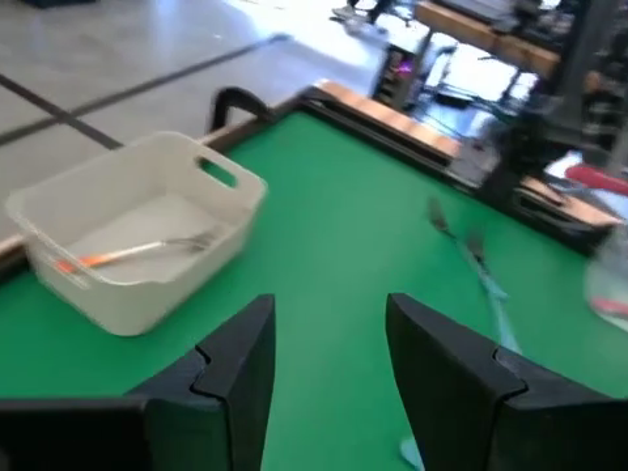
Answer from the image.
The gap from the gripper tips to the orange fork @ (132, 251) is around 35.3 cm.
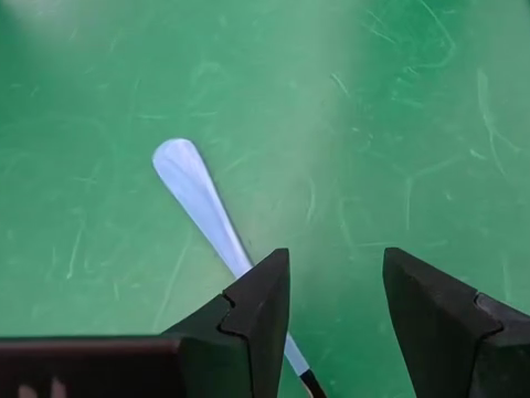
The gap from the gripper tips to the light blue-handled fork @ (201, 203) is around 7.3 cm.
